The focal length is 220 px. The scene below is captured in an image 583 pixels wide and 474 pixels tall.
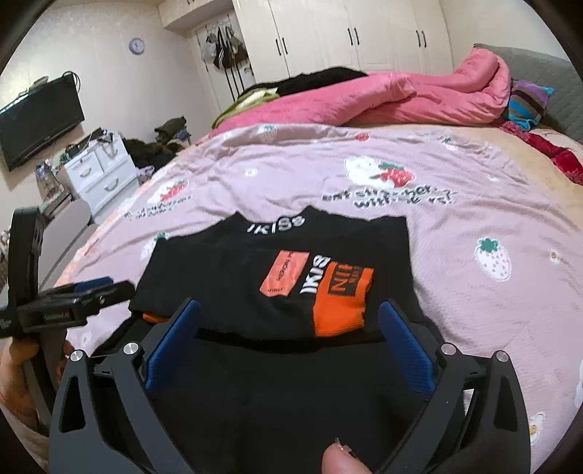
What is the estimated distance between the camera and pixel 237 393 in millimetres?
156

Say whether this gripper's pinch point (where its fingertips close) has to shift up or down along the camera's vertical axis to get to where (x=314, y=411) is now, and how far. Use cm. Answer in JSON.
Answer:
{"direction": "down", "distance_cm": 9.7}

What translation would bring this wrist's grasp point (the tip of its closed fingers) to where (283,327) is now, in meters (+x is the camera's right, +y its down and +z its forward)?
(-0.007, 0.048, 0.074)

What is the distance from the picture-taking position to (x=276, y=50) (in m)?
1.813

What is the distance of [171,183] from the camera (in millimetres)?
638

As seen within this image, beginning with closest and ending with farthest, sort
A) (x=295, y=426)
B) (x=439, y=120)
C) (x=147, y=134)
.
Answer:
(x=295, y=426)
(x=439, y=120)
(x=147, y=134)

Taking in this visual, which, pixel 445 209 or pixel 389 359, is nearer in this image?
pixel 389 359

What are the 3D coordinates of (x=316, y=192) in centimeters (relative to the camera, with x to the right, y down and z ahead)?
(5.1, -8.9, 41.5)

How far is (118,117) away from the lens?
1397mm

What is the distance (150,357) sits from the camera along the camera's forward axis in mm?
63

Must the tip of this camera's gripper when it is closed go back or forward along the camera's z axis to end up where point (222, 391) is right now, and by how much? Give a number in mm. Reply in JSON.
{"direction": "forward", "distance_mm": 29}

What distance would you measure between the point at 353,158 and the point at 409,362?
500mm

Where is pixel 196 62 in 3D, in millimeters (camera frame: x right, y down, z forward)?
(-1394, -2637, 2341)

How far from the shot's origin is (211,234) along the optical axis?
358 millimetres

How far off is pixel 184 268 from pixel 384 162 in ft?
1.500

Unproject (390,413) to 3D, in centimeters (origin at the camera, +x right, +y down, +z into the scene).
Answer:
(7.6, 13.1, 11.8)

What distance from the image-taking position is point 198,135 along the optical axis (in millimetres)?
2668

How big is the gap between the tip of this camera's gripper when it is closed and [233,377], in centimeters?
11.3

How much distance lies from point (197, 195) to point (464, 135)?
80.8 cm

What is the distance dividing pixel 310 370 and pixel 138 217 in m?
0.583

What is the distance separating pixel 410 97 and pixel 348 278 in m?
0.928

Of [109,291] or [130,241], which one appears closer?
[109,291]

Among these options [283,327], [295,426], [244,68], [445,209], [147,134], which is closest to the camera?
[295,426]

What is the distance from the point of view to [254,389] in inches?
6.31

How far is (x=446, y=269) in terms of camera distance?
22.5cm

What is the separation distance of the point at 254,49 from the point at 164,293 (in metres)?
2.723

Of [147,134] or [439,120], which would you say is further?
[147,134]
